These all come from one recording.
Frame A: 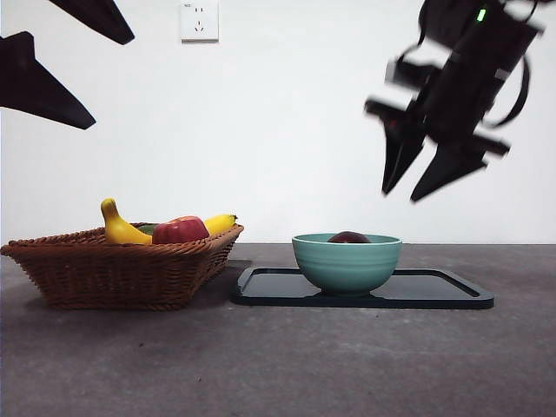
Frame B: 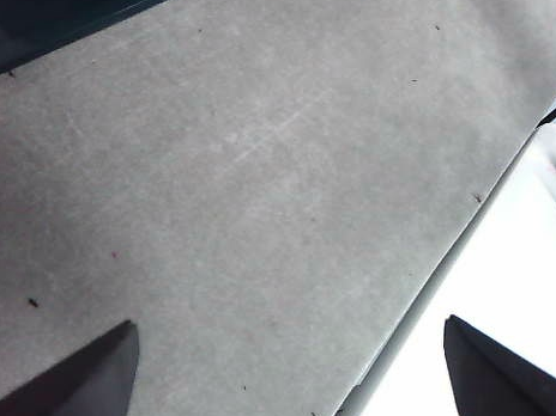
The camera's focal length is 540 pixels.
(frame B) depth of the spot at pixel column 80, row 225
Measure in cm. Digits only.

28.1

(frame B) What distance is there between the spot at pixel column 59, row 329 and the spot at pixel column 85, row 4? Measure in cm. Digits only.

18.8

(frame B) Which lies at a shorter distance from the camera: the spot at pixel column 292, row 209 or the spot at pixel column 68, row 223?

spot at pixel column 68, row 223

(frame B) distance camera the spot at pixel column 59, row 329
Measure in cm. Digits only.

26.0

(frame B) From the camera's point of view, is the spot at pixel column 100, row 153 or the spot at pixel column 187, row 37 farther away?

spot at pixel column 187, row 37

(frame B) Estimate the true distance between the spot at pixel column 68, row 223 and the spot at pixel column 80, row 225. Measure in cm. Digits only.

0.6

